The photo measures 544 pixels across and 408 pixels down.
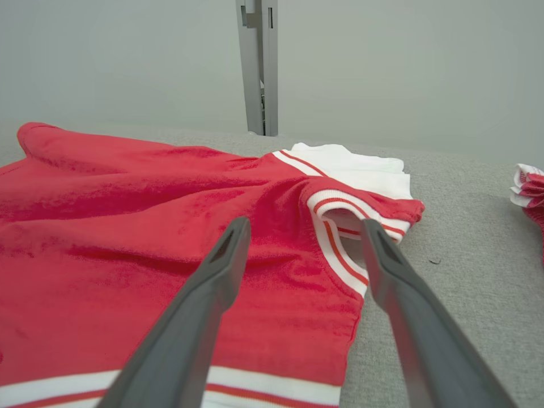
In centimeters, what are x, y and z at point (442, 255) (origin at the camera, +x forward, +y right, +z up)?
(20.2, 12.9, -3.9)

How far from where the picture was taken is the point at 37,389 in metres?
0.134

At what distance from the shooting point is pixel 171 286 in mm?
180

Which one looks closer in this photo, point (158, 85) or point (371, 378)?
point (371, 378)

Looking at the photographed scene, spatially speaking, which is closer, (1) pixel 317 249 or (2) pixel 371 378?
(2) pixel 371 378

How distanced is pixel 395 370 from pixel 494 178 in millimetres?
269

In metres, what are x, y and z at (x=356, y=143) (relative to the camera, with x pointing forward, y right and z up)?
(0.663, 0.205, 0.148)

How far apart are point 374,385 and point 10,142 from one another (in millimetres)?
485

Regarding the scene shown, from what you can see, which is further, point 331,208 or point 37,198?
point 37,198

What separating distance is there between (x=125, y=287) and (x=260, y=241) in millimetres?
87

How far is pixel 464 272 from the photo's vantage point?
0.189m

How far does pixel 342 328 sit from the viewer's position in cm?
14.9

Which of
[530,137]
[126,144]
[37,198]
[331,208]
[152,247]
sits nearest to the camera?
[331,208]

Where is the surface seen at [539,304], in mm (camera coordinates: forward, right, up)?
(169, 180, -68)

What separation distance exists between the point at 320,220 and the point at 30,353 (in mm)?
172

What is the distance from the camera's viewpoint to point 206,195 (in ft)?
0.696

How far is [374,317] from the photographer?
16.6 centimetres

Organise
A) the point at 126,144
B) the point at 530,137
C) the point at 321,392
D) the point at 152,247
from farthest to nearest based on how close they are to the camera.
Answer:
the point at 530,137 > the point at 126,144 > the point at 152,247 > the point at 321,392

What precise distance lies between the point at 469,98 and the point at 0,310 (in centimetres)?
74.8

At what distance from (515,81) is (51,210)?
0.765 meters

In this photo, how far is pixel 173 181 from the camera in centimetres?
22.5

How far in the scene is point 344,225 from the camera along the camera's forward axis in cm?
18.6

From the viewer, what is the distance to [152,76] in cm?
67.1
